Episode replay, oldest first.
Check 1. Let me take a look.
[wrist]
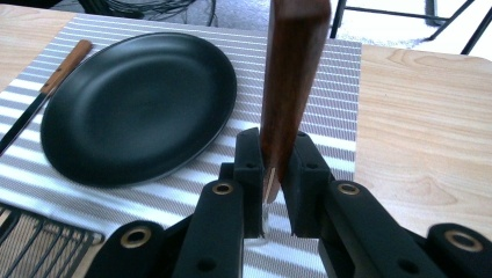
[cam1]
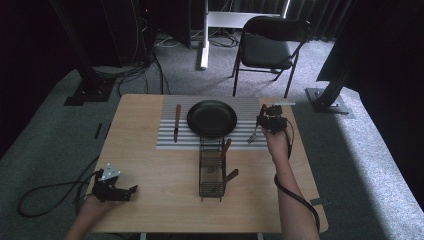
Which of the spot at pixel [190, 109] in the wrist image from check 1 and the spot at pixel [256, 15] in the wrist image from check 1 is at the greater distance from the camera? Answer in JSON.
{"result": "spot at pixel [256, 15] in the wrist image from check 1"}
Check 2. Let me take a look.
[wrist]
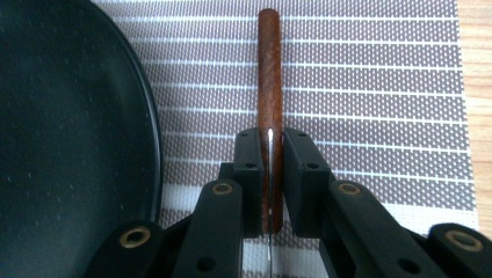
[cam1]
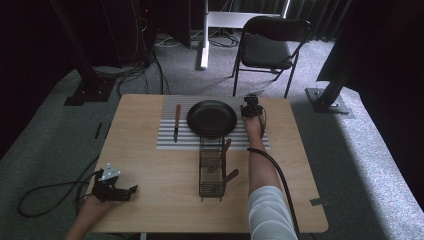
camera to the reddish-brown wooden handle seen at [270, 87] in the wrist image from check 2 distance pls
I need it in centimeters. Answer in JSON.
{"result_cm": 9.4}
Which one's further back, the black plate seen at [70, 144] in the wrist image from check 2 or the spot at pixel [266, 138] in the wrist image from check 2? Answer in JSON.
{"result": "black plate seen at [70, 144] in the wrist image from check 2"}
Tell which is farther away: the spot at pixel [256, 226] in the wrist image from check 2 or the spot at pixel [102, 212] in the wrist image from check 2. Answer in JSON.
{"result": "spot at pixel [102, 212] in the wrist image from check 2"}
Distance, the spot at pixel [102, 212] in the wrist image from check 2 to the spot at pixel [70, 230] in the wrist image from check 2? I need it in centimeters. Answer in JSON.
{"result_cm": 1.8}
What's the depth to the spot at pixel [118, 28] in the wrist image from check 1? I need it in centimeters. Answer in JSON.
{"result_cm": 38.8}
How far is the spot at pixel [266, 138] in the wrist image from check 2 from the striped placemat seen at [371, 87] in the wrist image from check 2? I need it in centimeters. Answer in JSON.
{"result_cm": 6.2}
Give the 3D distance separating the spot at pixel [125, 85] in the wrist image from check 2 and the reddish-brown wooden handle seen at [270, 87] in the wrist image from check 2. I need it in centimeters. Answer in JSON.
{"result_cm": 6.3}
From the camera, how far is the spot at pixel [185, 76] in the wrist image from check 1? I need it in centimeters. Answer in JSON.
{"result_cm": 30.4}
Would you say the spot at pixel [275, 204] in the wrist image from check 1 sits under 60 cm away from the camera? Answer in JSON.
{"result": true}
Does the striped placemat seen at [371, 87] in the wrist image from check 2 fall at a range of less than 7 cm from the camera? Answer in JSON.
{"result": false}
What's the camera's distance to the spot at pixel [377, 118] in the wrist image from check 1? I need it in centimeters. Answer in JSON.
{"result_cm": 25.9}
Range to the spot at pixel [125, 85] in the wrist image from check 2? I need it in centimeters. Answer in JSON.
{"result_cm": 10.9}
